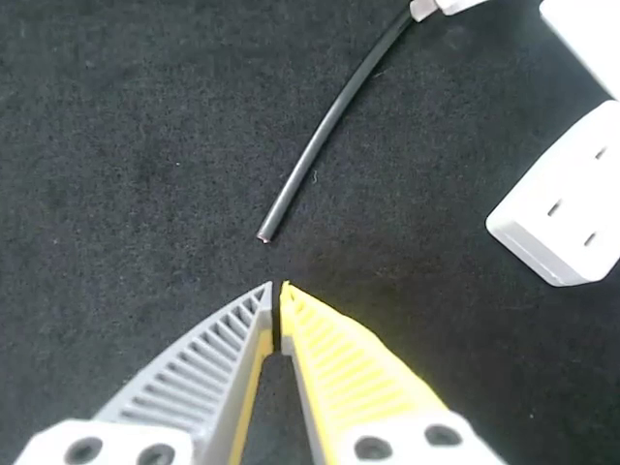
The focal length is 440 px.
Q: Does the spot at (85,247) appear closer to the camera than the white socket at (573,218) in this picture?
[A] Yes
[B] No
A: [B]
